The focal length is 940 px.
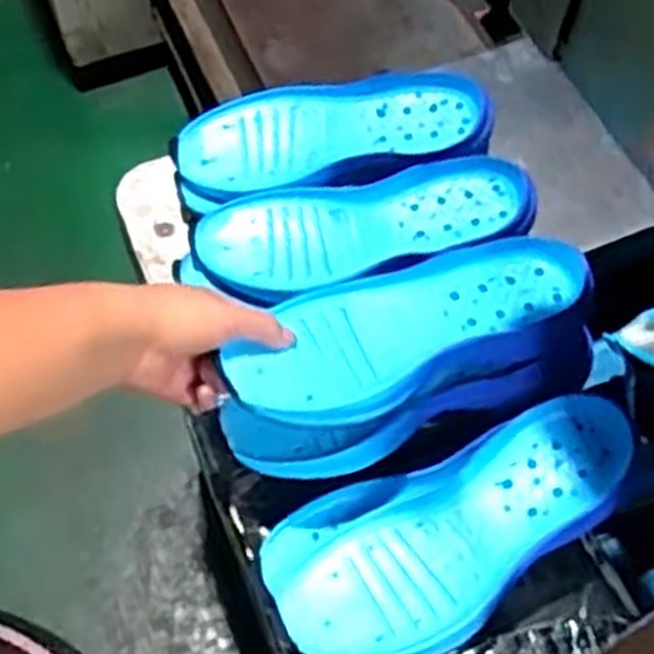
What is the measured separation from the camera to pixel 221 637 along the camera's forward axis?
53.92 inches

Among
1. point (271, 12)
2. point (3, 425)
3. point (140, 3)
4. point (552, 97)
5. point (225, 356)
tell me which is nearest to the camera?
point (3, 425)

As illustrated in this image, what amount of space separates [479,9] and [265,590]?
4.701 feet

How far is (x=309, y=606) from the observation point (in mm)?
630

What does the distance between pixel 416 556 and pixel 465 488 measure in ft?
0.190

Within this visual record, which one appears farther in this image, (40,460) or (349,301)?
(40,460)

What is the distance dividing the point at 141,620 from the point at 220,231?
786 mm

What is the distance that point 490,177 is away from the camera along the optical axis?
0.756m

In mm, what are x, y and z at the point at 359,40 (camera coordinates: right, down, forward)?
(46, -414, 1355)

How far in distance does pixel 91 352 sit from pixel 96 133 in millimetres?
1346

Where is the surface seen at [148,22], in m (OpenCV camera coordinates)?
(-0.345, -0.589, 1.784)

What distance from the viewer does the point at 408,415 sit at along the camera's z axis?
0.672 m

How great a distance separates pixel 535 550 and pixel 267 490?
0.194 meters

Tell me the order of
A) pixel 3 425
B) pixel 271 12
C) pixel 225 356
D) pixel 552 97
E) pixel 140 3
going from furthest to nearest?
pixel 140 3, pixel 271 12, pixel 552 97, pixel 225 356, pixel 3 425

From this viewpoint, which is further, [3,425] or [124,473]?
[124,473]

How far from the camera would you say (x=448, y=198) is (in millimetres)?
759

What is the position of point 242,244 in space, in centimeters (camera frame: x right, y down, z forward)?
(-7.0, -6.9, 77.8)

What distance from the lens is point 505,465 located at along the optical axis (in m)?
0.664

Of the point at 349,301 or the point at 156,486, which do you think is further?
the point at 156,486

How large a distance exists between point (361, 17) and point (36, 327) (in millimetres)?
962

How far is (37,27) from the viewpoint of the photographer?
6.694 ft

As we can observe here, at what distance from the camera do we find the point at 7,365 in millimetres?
487

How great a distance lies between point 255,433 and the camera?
0.642 metres
